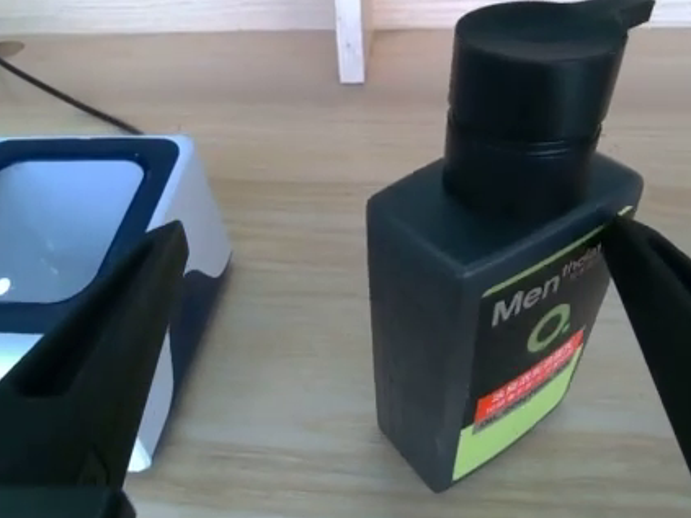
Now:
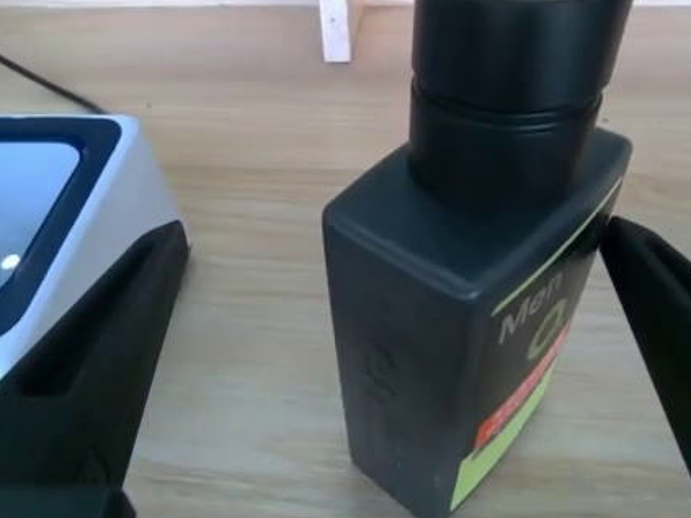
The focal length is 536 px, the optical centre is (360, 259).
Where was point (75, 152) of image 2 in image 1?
[139, 169]
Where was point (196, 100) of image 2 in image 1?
[224, 120]
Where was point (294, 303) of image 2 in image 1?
[329, 302]
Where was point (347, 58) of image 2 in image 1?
[361, 79]
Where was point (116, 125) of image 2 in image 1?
[174, 144]
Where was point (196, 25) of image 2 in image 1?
[218, 49]
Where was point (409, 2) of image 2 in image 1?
[417, 28]
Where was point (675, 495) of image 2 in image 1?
[675, 461]
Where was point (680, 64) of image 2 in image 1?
[671, 81]
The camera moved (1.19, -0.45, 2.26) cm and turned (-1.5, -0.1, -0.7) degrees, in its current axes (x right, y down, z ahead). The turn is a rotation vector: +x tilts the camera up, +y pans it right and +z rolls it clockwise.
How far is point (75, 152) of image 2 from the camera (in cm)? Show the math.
In image 1: (139, 169)
Lens distortion: small
Corrected for the turn = (139, 169) rotated by (1.5, 0.1, 0.7) degrees = (140, 152)
Parallax in x = 140 - 75 = 65 px
Pixels from centre = 140 - 360 = -220 px
Depth = (focal length × move right - pixels from centre × move ahead) / parallax = (536 × 1.19 - (-220) × 2.26) / 65 = (637.84 - (-497.2)) / 65 = 1135.04 / 65 = 17.5 cm
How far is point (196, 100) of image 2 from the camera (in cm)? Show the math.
In image 1: (224, 120)
Lens distortion: small
Corrected for the turn = (224, 120) rotated by (1.5, 0.1, 0.7) degrees = (226, 103)
Parallax in x = 226 - 196 = 30 px
Pixels from centre = 226 - 360 = -134 px
Depth = (focal length × move right - pixels from centre × move ahead) / parallax = (536 × 1.19 - (-134) × 2.26) / 30 = (637.84 - (-302.84)) / 30 = 940.68 / 30 = 31.4 cm
